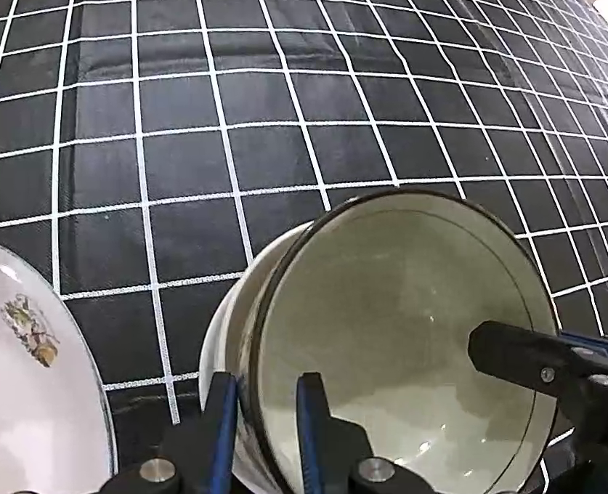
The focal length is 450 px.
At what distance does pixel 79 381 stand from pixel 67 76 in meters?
0.20

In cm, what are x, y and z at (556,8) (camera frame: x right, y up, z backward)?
(37.6, 34.8, -50.5)

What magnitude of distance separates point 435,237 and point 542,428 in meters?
0.08

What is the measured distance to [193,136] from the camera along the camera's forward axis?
0.824ft

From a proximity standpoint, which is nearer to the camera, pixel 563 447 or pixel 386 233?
pixel 386 233

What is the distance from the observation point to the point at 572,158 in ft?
1.16

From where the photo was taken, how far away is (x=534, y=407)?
0.13 metres

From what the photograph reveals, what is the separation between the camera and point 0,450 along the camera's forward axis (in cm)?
14.0

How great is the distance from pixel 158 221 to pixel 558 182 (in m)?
0.31

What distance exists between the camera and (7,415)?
0.15 meters

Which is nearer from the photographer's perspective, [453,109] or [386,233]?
[386,233]

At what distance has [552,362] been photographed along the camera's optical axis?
4.51 inches

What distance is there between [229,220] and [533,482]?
241 mm

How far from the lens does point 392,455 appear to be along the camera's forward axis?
0.469ft

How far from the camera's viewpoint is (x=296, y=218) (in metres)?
0.25

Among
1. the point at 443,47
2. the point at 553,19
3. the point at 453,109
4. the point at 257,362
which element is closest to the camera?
the point at 257,362

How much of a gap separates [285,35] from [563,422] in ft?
1.10

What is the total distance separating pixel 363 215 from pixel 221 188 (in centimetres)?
12.3

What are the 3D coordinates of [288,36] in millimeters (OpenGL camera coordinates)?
(-9, 158, -308)

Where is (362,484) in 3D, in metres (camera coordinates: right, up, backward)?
(0.011, -0.042, -0.071)

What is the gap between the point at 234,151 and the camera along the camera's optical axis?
0.836 ft

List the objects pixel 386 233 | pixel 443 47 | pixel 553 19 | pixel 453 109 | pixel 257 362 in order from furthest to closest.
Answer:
pixel 553 19 → pixel 443 47 → pixel 453 109 → pixel 386 233 → pixel 257 362

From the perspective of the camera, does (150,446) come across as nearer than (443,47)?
Yes
